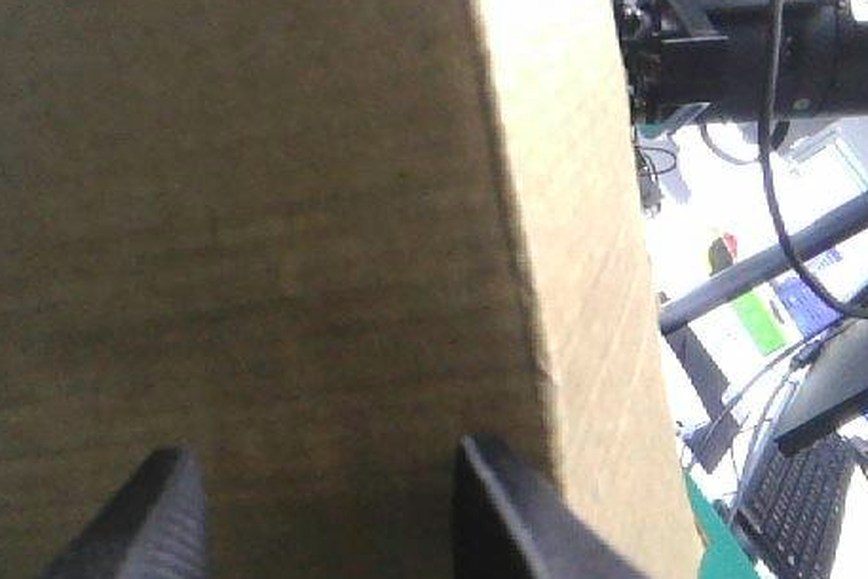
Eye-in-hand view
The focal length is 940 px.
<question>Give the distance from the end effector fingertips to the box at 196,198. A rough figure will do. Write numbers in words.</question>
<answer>four centimetres</answer>
